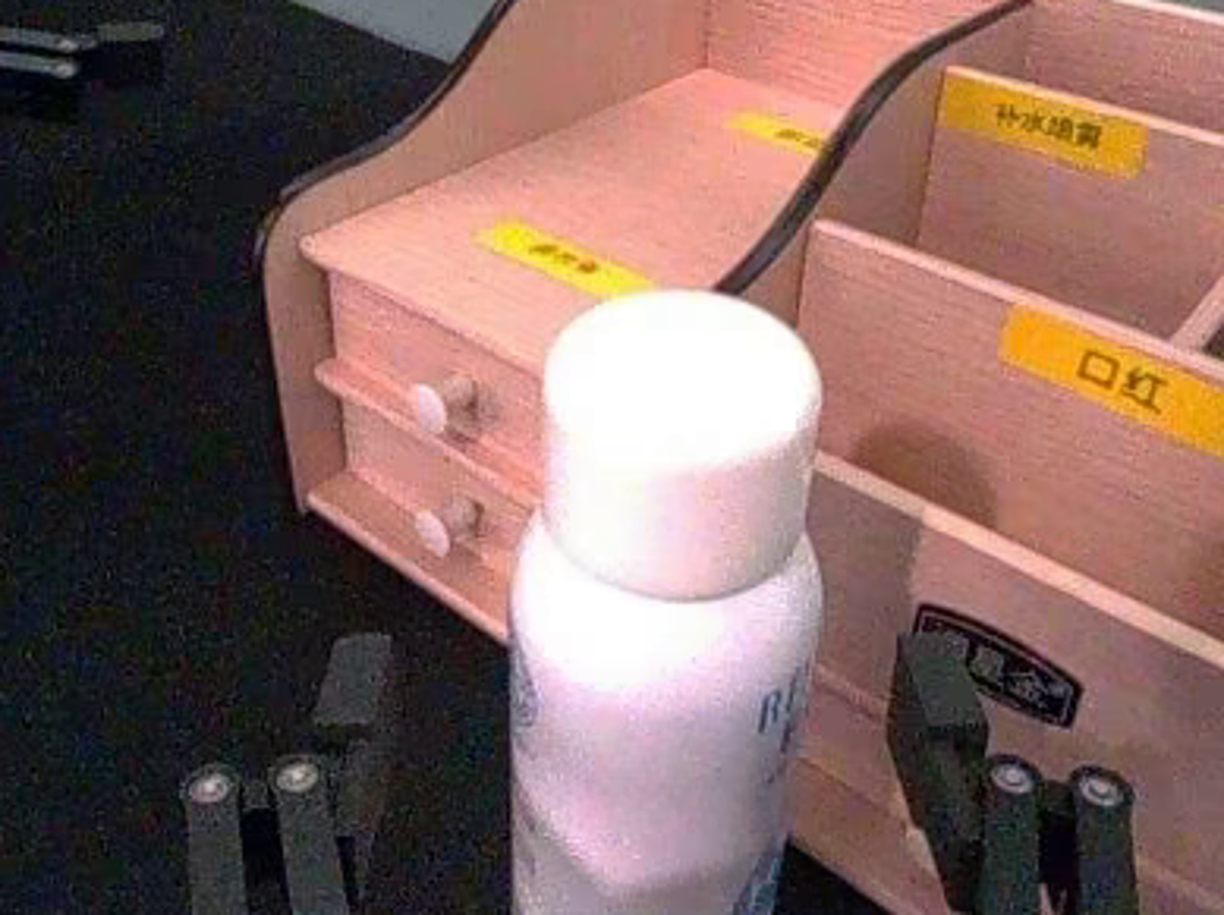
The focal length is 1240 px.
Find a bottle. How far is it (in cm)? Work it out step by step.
Location: (659, 627)
Edges: (511, 614), (822, 614)
Apparent size = 822 - 511 = 311 px
Physical size ≈ 4.2 cm
Depth = focal length × physical size / apparent size = 1240 × 4.2 / 311 = 16.7 cm
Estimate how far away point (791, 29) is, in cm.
39.4
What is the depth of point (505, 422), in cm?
28.9
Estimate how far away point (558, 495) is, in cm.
15.6
